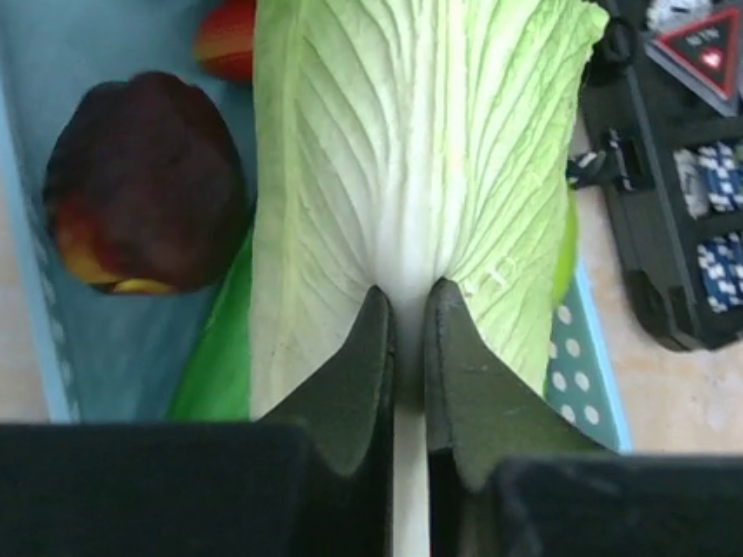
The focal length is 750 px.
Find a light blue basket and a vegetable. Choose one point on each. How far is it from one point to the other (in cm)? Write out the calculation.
Light blue basket: pixel (70, 26), depth ~ 32.8 cm
Vegetable: pixel (428, 23), depth ~ 13.8 cm
Offset in the image plane ~ 16.1 cm
Depth offset = 32.8 - 13.8 = 19.0 cm
Total distance = sqrt(offset in the image plane**2 + depth offset**2) = sqrt(16.1**2 + 19.0**2) = 24.9 cm
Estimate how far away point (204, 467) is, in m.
0.034
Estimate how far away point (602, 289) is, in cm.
42.8
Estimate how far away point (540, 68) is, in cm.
15.2
